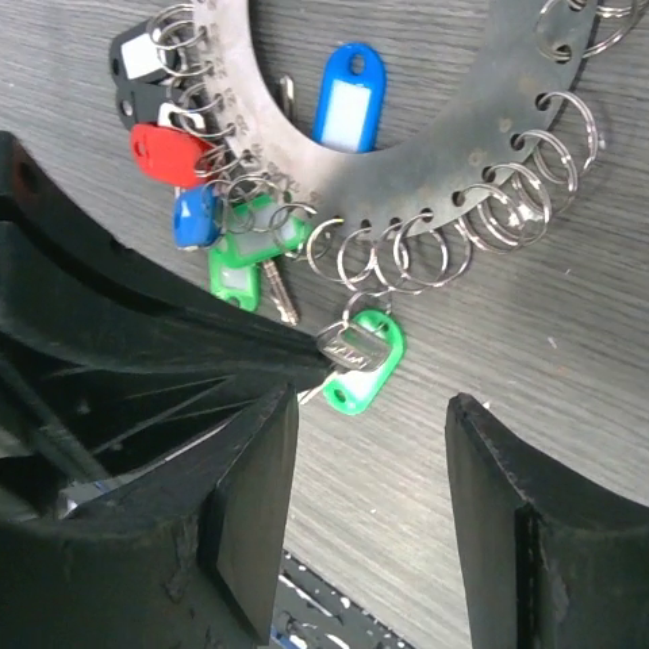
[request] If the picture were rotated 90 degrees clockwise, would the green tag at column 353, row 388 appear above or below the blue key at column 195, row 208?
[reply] below
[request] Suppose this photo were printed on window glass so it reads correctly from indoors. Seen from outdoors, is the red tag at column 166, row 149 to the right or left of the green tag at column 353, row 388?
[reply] right
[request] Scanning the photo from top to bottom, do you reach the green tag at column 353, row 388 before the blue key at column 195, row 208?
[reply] no
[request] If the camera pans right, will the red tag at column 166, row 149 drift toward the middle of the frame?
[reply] no
